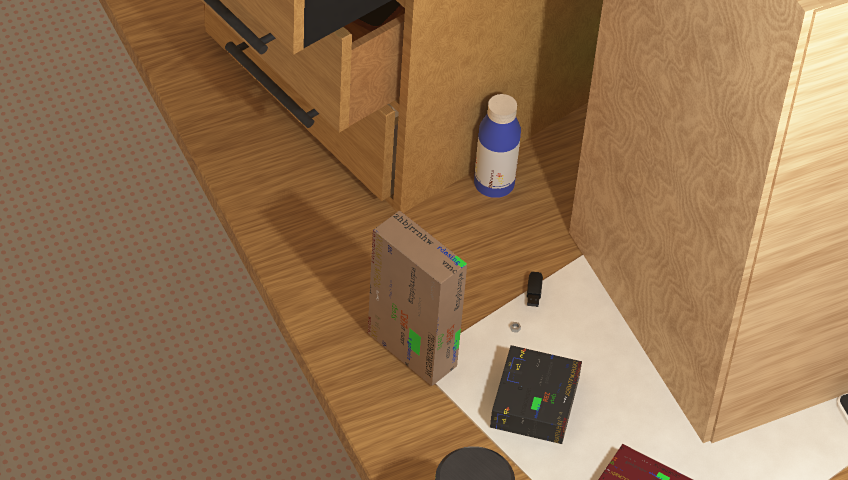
Give me the width of the box @ (535,394), please. Tell me briefly. Around 0.07m, I'd say.
I'm curious how wide the bottle @ (498,148) is. Tell me briefly. Around 0.04m, I'd say.
